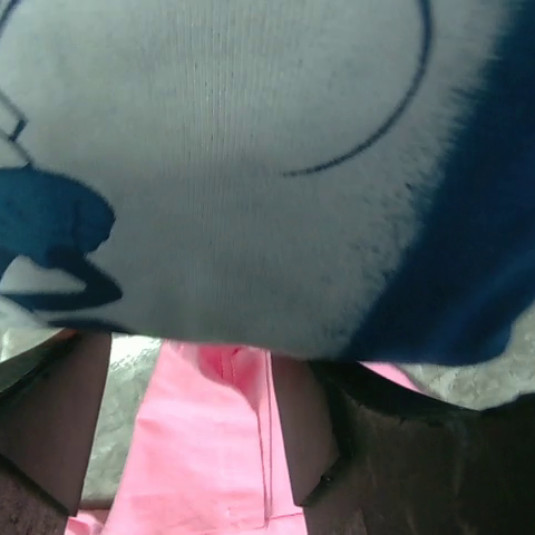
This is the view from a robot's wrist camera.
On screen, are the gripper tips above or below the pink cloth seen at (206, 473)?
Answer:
Above.
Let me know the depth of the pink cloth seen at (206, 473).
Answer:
0.234 m.
